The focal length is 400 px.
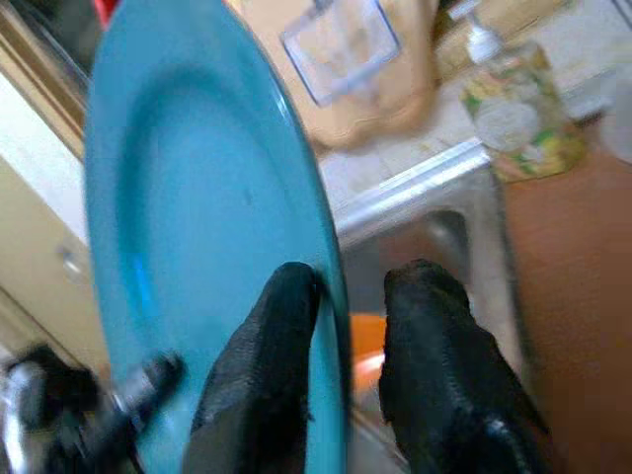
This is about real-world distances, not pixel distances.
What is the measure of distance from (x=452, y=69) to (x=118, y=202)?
436 millimetres

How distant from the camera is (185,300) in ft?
0.70

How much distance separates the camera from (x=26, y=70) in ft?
2.43

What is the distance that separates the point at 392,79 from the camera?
50.6 cm

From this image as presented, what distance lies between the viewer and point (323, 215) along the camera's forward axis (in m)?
0.09

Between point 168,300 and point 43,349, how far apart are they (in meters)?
0.15

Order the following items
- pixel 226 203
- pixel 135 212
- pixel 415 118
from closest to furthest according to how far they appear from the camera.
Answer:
pixel 226 203, pixel 135 212, pixel 415 118

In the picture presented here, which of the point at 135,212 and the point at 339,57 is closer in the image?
the point at 135,212

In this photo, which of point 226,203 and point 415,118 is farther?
point 415,118

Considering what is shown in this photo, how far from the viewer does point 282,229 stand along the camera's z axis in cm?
12.3

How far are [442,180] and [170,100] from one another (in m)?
0.43

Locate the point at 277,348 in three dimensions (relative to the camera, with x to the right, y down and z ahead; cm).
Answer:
(-0.6, 1.9, 6.7)

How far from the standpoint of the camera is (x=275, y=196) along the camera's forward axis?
0.12 meters

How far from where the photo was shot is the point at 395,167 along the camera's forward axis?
582mm

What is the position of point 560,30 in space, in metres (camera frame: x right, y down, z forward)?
(0.270, -0.223, 0.429)

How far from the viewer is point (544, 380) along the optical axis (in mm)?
215

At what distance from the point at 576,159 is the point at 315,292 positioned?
1.279 ft

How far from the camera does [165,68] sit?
0.14m

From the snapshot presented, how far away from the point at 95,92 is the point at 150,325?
0.450ft

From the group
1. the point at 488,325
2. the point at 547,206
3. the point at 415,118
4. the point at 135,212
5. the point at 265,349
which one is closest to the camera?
the point at 265,349

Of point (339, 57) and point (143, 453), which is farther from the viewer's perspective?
point (339, 57)

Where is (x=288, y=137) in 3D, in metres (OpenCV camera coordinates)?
(-0.006, -0.022, 0.089)

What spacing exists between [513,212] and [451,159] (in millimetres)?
169
